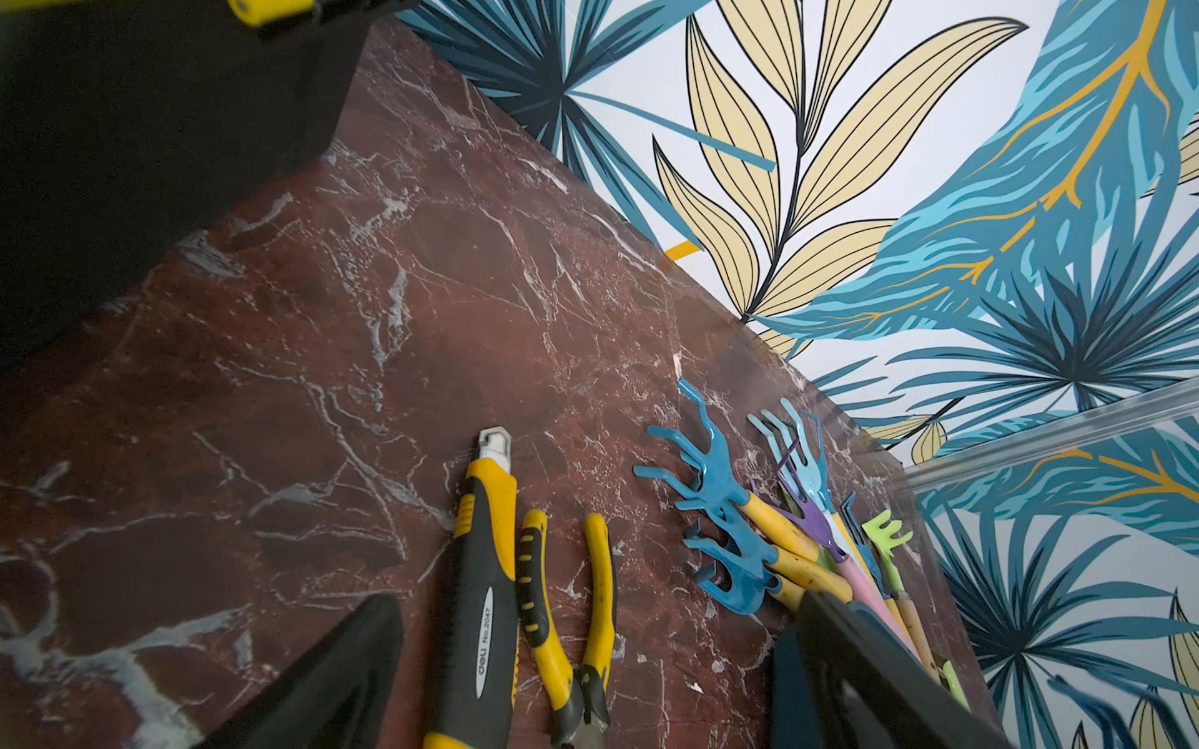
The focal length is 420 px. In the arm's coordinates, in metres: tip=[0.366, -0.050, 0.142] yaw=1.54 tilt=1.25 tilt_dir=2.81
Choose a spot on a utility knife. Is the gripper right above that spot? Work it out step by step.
Utility knife: pixel (484, 583)
Where the gripper would land: (389, 660)
Offset right in the picture ≈ 0.026 m
Offset up in the picture ≈ 0.027 m
Picture right, in the arm's axes = (cos(yaw), sin(yaw)) = (cos(1.54), sin(1.54)) = (0.031, 1.000)
Picture up, in the arm's axes = (-sin(yaw), cos(yaw)) = (-1.000, 0.031)
Move = offset right × picture right + offset up × picture up = 0.026 × (0.031, 1.000) + 0.027 × (-1.000, 0.031) = (-0.026, 0.027) m
New position = tip + move = (0.366, -0.050) + (-0.026, 0.027) = (0.340, -0.023) m
Distance to move = √((-0.026)² + 0.027²) = 0.037 m
Lined up (within 0.02 m)? 0.037 ≥ 0.02, so no
